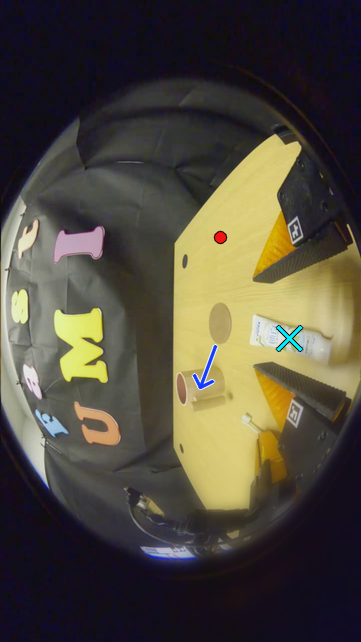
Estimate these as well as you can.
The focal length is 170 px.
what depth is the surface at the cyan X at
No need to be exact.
16 cm.
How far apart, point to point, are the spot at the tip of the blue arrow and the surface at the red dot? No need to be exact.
32 cm.
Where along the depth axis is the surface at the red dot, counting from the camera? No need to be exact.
32 cm.
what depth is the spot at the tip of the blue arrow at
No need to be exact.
29 cm.
